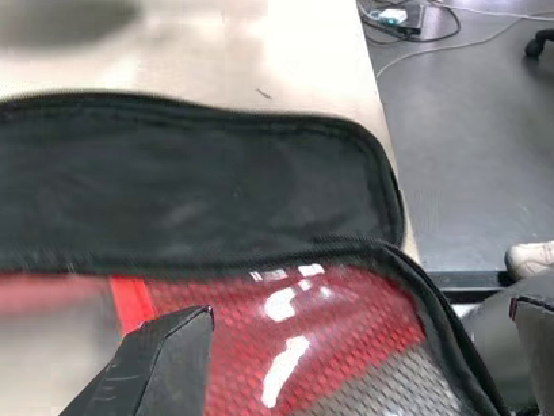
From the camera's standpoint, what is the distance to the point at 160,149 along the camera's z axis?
11.43 inches

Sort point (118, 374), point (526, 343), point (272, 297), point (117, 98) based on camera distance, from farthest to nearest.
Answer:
point (117, 98) → point (272, 297) → point (526, 343) → point (118, 374)

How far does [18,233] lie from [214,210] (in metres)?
0.088

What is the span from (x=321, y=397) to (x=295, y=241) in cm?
7.4

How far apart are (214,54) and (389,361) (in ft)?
0.795

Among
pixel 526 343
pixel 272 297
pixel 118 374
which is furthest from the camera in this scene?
pixel 272 297

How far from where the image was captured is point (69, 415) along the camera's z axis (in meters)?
0.066

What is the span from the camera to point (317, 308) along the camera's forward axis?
0.223 metres

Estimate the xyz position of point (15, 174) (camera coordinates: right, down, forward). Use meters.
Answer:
(-0.130, -0.016, 0.275)

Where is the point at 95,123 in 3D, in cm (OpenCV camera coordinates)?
(-9.9, -4.6, 30.5)

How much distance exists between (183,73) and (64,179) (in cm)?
11.4

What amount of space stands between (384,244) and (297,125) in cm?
10.1

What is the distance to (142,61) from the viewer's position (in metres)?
0.358

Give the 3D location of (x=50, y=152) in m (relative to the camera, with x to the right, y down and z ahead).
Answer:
(-0.117, -0.028, 0.287)

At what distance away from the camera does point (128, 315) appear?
21.7cm

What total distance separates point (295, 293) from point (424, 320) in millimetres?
55

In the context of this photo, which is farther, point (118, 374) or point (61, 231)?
point (61, 231)

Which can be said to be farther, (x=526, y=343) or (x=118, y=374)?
(x=526, y=343)

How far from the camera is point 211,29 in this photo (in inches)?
15.21

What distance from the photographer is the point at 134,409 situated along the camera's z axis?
0.214 feet

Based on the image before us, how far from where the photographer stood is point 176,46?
1.217 feet

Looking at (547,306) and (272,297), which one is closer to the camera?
(547,306)

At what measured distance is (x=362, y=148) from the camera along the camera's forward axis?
29.2 cm
